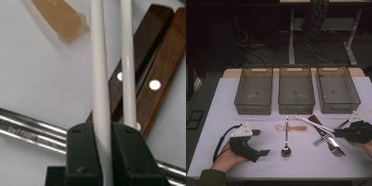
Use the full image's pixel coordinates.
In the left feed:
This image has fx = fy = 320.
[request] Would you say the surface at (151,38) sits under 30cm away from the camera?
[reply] Yes
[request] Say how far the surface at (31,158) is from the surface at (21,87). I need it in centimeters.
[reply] 4.8cm
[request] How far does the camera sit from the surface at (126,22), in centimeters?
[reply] 19.9cm
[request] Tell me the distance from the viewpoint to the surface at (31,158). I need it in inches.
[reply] 6.4in
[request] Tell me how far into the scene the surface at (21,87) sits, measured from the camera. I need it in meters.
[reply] 0.191m
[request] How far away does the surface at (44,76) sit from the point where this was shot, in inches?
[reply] 7.6in
